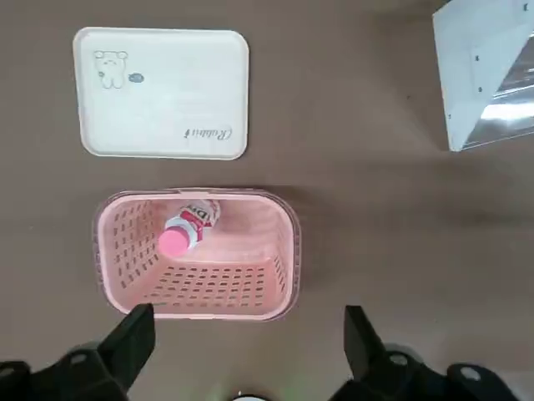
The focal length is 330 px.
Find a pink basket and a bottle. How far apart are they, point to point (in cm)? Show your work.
Pink basket: pixel (239, 275), depth: about 62.0 cm
Bottle: pixel (186, 229), depth: about 44.7 cm
Offset across the image: about 11.6 cm
Depth offset = 62.0 - 44.7 = 17.3 cm
Total distance = sqrt(offset across the image^2 + depth offset^2) = sqrt(11.6^2 + 17.3^2) = 20.8 cm
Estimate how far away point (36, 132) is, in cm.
60.3
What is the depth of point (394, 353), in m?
0.10
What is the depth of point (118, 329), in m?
0.12
